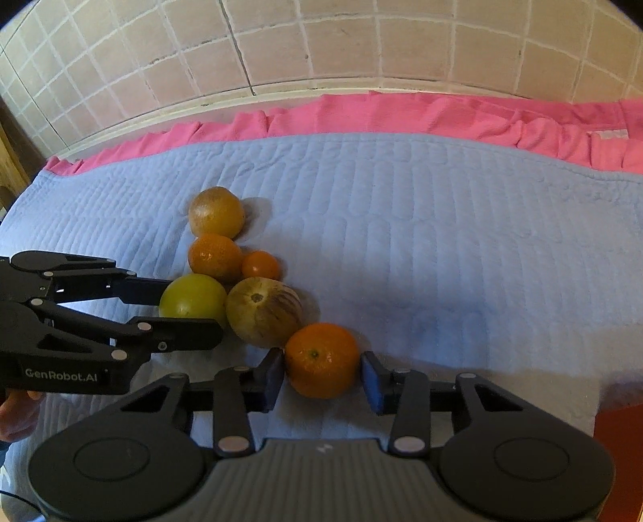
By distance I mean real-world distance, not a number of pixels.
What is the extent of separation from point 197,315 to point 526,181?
0.274 meters

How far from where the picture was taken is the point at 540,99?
0.214 m

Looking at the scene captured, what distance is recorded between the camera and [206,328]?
0.154 m

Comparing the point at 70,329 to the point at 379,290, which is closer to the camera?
the point at 70,329

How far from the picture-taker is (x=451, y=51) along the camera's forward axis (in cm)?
21.0

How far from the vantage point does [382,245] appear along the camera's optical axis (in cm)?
20.4

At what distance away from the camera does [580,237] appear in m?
0.178

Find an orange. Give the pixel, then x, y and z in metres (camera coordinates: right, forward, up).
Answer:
[322,359], at (-0.001, 0.132, -0.033)

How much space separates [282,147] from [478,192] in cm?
18.0

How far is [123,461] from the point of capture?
43mm

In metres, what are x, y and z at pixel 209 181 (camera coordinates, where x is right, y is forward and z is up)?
(-0.108, 0.260, 0.098)

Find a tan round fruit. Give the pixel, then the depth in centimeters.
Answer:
(216, 212), 20.6 centimeters

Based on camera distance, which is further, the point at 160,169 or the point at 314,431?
the point at 160,169

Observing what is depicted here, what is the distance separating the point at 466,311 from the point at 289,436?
131mm

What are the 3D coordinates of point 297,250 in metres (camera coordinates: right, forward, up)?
(-0.019, 0.214, 0.025)

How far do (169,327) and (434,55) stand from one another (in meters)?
0.323

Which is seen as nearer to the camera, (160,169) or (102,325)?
(102,325)

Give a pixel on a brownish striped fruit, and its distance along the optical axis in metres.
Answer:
[263,311], 0.161 metres

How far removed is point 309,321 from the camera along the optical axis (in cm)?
18.9

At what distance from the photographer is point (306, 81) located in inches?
10.99
